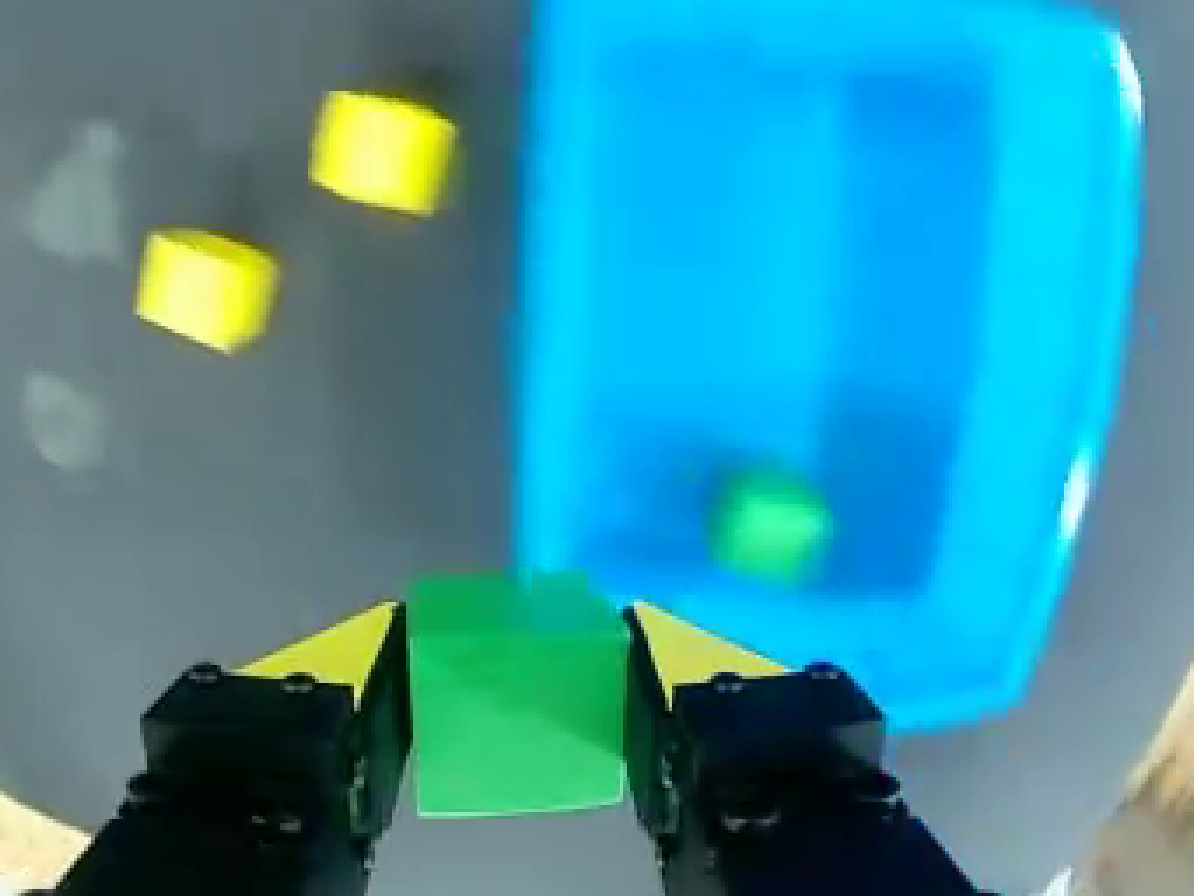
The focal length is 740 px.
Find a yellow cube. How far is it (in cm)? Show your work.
Position in the image: (383, 152)
Edges: (368, 205), (395, 96)
Span in pixels = sqrt((395 - 368)^2 + (205 - 96)^2) = 112 px
True span: about 3.4 cm
Distance = focal length * true span / span in pixels = 740 * 3.4 / 112 = 22.5 cm
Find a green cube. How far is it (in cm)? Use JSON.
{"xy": [772, 519], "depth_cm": 24.6}
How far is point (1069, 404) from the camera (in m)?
0.184
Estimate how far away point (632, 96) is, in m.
0.228
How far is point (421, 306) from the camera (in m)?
0.255
